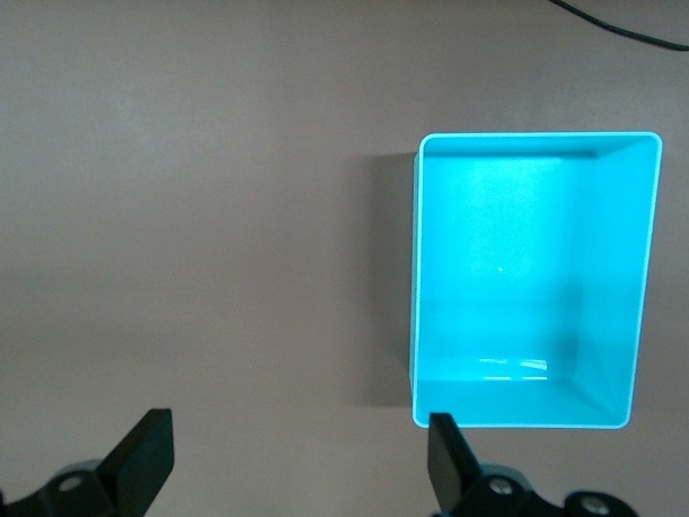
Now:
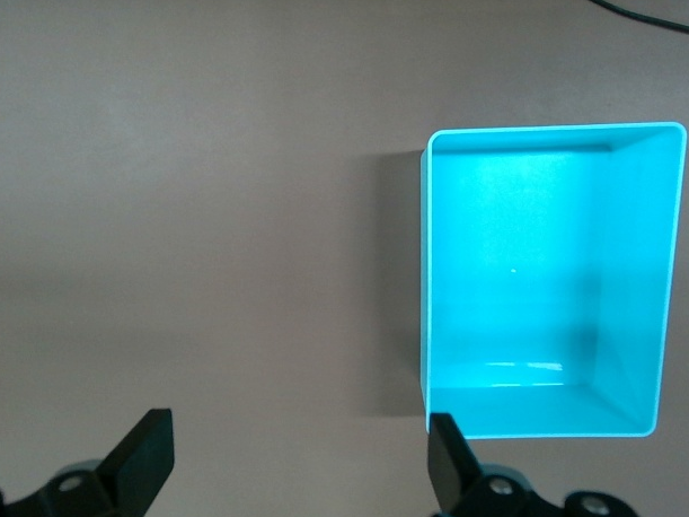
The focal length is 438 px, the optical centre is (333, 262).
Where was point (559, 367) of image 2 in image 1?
[544, 363]
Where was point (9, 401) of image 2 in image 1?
[13, 384]
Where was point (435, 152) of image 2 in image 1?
[427, 155]
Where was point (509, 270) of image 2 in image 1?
[496, 269]
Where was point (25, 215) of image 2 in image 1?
[34, 205]
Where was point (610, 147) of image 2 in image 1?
[594, 154]
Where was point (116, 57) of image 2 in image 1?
[126, 56]
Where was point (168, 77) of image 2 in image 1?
[175, 77]
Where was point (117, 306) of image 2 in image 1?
[120, 295]
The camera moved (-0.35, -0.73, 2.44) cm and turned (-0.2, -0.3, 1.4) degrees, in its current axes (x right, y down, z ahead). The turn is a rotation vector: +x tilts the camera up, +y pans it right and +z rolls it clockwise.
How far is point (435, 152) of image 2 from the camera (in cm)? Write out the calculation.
Match in image 1: (427, 155)
Lens distortion: small
Without the rotation = (427, 155) rotated by (0.2, 0.3, -1.4) degrees = (427, 151)
Shift in x = 427 - 435 = -8 px, too small to triangulate
Depth ~ 51.1 cm
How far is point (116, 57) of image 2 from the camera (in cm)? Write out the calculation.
Match in image 1: (126, 56)
Lens distortion: small
Without the rotation = (126, 56) rotated by (0.2, 0.3, -1.4) degrees = (123, 60)
Shift in x = 123 - 116 = 7 px, too small to triangulate
Depth ~ 50.6 cm
